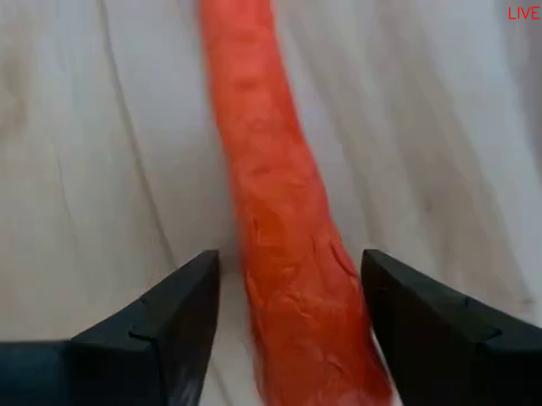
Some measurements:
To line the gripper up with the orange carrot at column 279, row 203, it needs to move 0.006 metres left.
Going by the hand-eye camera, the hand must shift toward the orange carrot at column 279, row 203 up.
